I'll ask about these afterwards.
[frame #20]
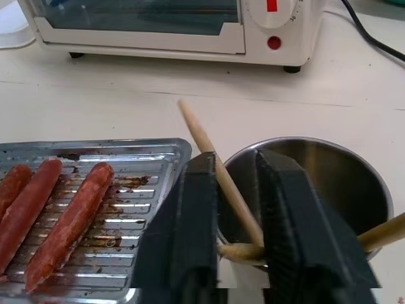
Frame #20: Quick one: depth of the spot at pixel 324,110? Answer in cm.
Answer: Approximately 29.5 cm.
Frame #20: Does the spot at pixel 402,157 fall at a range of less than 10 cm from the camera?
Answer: no
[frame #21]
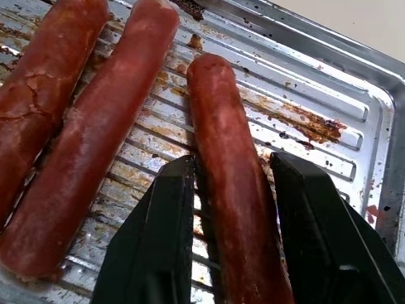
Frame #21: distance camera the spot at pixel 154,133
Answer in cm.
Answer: Estimated at 10.9 cm.
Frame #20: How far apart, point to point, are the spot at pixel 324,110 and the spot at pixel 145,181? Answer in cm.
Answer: Around 17.3 cm.
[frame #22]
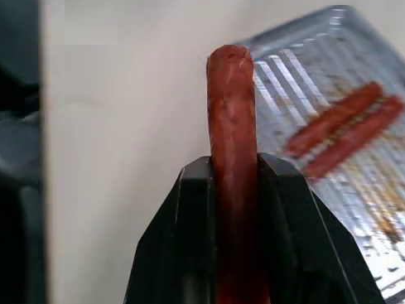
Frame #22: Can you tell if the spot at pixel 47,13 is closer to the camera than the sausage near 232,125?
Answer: no
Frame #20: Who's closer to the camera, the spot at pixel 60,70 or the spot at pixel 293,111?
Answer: Closer: the spot at pixel 293,111
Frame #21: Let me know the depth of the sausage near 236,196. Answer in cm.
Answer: 8.9 cm.
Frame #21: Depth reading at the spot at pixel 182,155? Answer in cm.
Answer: Somewhere near 10.6 cm.
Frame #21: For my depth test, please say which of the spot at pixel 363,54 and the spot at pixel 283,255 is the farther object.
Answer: The spot at pixel 363,54 is more distant.
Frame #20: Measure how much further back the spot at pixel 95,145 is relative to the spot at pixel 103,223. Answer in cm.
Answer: 5.8 cm.
